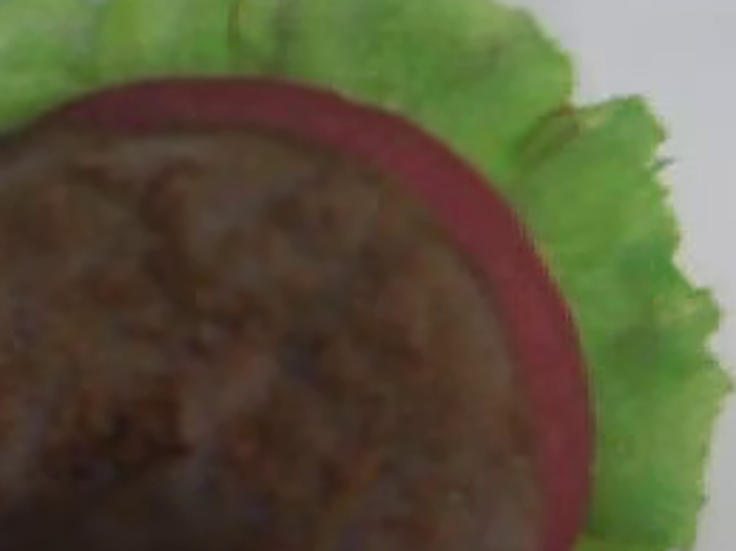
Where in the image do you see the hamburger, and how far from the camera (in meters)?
(200, 489), 0.148 meters

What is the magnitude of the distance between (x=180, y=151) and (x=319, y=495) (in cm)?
4.1

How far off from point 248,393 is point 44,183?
32 mm

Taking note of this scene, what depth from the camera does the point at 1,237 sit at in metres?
0.146

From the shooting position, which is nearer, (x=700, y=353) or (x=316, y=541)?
(x=316, y=541)

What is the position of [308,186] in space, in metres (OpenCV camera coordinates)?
(-0.007, -0.010, 0.153)

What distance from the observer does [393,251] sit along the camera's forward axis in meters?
0.154

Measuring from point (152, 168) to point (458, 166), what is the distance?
3.9 cm

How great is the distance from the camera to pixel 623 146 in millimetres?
181

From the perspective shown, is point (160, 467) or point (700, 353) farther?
point (700, 353)

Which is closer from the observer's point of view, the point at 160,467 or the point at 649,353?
the point at 160,467

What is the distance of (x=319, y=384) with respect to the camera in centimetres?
15.1

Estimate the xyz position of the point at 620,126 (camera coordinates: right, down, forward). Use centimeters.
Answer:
(3.1, -1.8, 18.1)

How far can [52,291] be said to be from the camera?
0.146m

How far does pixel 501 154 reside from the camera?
0.177m

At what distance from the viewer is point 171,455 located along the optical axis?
0.148 m

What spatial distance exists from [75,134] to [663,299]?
78 mm

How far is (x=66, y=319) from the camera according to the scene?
146 millimetres
